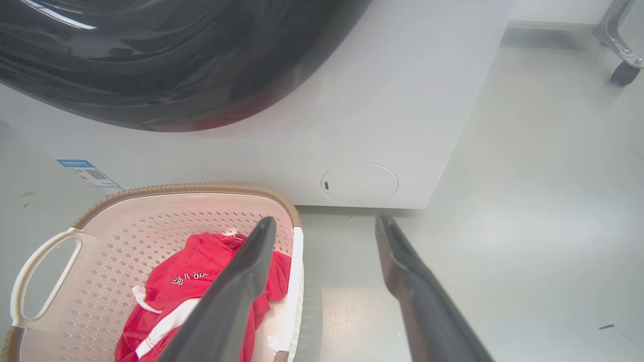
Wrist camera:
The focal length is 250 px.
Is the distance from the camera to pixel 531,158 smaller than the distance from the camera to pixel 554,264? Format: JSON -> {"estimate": false}
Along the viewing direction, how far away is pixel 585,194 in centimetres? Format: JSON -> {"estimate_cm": 33.6}
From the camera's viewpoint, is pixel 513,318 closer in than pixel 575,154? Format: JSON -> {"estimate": true}
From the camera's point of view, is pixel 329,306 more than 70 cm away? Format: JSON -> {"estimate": false}
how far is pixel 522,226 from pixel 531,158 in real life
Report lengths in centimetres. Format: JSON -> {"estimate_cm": 13.0}
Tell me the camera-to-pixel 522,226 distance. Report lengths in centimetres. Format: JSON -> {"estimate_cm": 34.4}
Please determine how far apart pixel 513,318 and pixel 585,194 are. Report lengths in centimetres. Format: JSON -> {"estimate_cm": 21.4}
